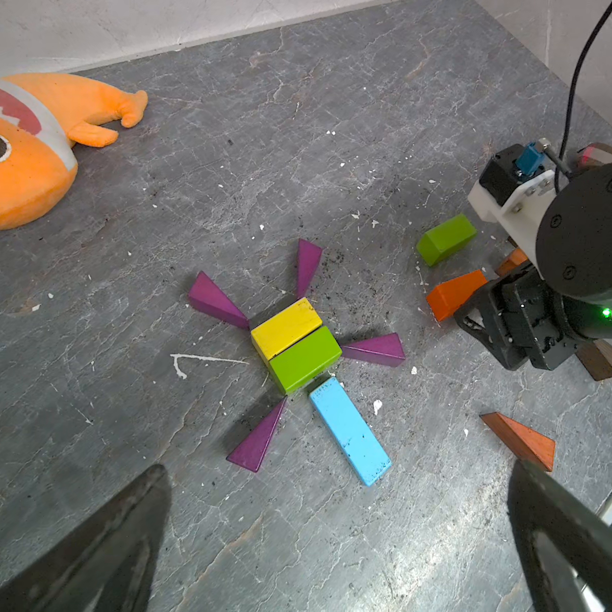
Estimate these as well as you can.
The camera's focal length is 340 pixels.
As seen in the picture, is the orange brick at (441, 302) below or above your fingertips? In the picture, the orange brick at (441, 302) is above the fingertips.
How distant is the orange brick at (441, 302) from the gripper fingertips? Something like 28.5 cm.
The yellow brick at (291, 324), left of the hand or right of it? Pretty sure it's left.
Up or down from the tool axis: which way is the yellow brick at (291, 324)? In the gripper frame, pointing straight at the yellow brick at (291, 324) requires the gripper to move down.
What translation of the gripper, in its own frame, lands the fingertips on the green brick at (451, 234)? The fingertips will meet the green brick at (451, 234) after a gripper-frame move of 12.6 cm to the right, 3.0 cm down and 30.7 cm forward.
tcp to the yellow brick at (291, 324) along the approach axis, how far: About 20.3 cm, forward only.
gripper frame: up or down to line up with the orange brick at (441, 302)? For pointing at the orange brick at (441, 302), the required vertical shift in the gripper's frame is down.
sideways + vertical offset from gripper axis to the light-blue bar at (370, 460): You'd move 2.6 cm to the right and 16.1 cm down.
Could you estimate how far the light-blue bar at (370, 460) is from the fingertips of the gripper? Approximately 21.2 cm.
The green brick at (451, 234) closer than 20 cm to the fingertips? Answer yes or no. No.
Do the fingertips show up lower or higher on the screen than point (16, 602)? In the photo, the fingertips appear higher than point (16, 602).
